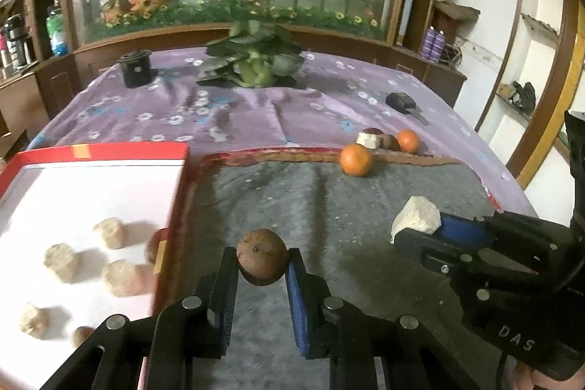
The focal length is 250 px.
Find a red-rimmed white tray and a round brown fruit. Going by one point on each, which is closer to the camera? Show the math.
Red-rimmed white tray: at (72, 183), depth ≈ 22.2 cm
Round brown fruit: at (262, 262), depth ≈ 10.2 cm
Comparison: 10.2 < 22.2
Closer: round brown fruit
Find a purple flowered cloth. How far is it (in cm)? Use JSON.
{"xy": [247, 114], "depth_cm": 33.5}
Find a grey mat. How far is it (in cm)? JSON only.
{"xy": [345, 216], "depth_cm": 21.5}
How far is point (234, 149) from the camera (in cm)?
27.6
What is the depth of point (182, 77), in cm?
42.8
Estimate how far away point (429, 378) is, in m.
0.045
